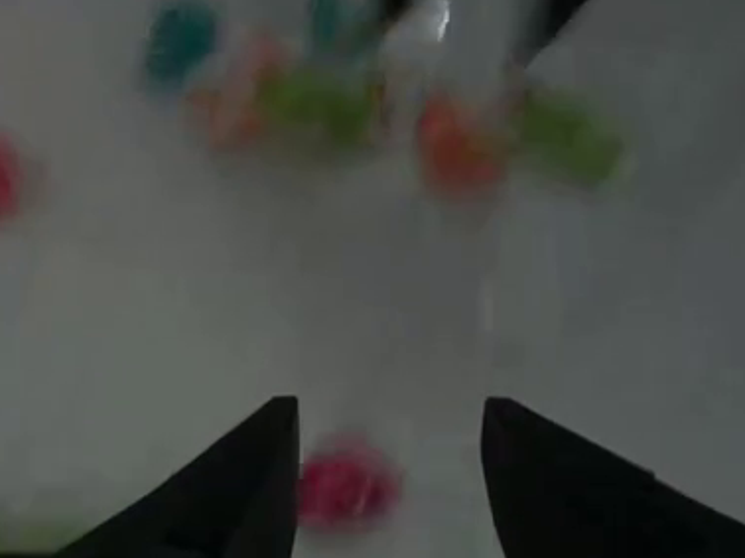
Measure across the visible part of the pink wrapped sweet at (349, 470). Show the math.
Actual span ≈ 2.5 cm
Edge pixels: (349, 436), (349, 531)
Apparent span = 531 - 436 = 95 px
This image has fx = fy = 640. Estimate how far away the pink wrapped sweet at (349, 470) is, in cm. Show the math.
Distance from the camera = focal length × actual span / apparent span = 640 × 2.5 / 95 = 16.8 cm
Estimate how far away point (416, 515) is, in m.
0.167
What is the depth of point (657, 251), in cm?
23.1
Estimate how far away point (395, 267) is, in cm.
21.2
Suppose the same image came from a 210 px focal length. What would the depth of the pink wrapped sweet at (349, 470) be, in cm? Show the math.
Distance from the camera = focal length × actual span / apparent span = 210 × 2.5 / 95 = 5.5 cm
